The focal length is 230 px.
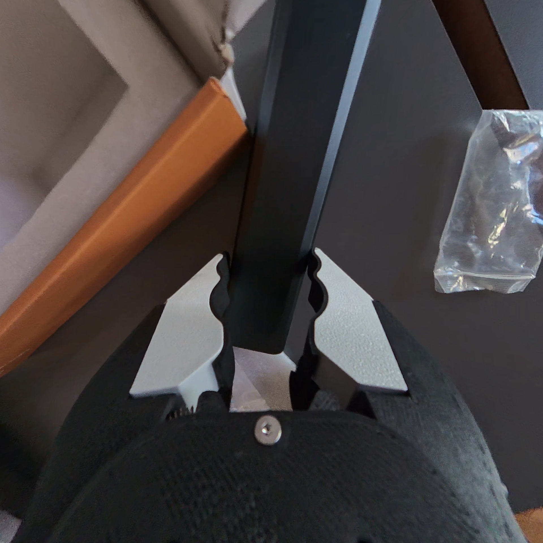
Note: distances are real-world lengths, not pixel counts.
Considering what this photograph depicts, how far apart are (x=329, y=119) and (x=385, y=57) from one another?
0.228ft

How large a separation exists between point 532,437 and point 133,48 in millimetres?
378

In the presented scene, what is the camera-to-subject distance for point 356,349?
0.073 m

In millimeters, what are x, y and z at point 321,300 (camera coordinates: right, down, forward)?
(22, 13, 98)

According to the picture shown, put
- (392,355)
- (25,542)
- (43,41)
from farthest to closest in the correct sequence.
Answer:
1. (43,41)
2. (392,355)
3. (25,542)

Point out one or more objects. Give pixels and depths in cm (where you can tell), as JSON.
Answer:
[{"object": "clear plastic bag", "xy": [493, 206]}, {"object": "flat black metal bar", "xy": [296, 161], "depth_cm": 11.0}]

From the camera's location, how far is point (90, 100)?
12.5 centimetres

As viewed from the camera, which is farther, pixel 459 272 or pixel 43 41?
pixel 459 272

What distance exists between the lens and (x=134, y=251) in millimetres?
154

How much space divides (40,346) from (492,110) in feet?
1.231

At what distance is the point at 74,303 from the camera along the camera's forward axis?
154mm

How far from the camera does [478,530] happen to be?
1.49 inches

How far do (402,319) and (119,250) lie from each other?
19.8 cm

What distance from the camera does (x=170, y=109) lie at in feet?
0.249

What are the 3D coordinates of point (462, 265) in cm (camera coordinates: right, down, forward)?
(13.1, -0.4, 15.6)

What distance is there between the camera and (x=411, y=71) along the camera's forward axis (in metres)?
0.130

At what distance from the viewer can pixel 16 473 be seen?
0.774ft

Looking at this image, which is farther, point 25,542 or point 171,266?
point 171,266
